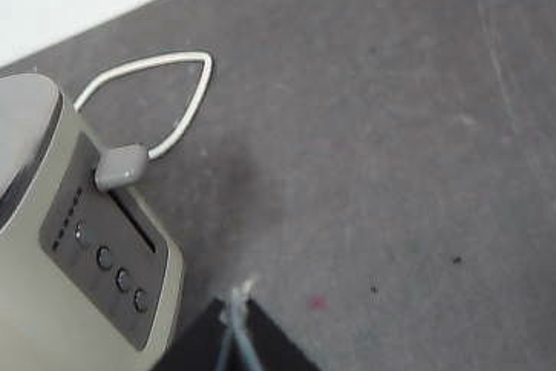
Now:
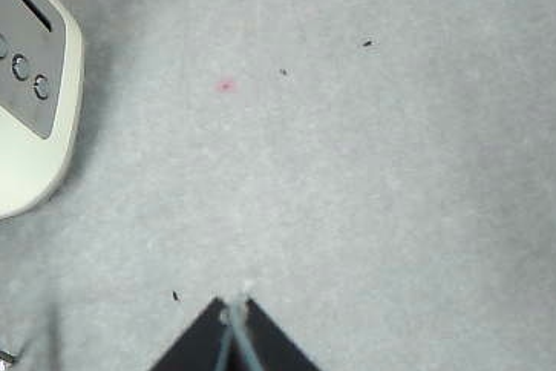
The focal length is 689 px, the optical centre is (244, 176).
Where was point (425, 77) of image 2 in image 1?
[519, 291]
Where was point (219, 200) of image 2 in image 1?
out of view
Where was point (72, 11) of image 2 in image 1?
[175, 238]
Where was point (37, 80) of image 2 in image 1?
[137, 293]
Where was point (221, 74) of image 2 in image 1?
[312, 293]
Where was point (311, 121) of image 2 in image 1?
[403, 337]
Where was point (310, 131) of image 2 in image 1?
[402, 347]
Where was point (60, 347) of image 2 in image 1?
out of view
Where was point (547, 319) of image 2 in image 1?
out of view
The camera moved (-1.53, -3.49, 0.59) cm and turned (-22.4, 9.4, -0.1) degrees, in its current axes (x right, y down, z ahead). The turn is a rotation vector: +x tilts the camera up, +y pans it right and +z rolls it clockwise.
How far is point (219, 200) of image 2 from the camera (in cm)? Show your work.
Same point in image 1: out of view, so can't triangulate
Estimated depth ≈ 39.3 cm
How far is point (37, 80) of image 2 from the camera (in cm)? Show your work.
Same point in image 1: (137, 293)
Lens distortion: small
Without the rotation = (137, 293) rotated by (22.4, -9.4, 0.1) degrees = (14, 18)
Shift in y = 18 − 80 = -62 px
Pixels from centre = 18 − 176 = -158 px
Depth = (focal length × move down − pixels from centre × move ahead) ÷ shift = (689 × (-3.49) − (-158) × 0.59) ÷ (-62) = (-2404.61 − (-93.22)) ÷ (-62) = -2311.39 ÷ (-62) = 37.3 cm
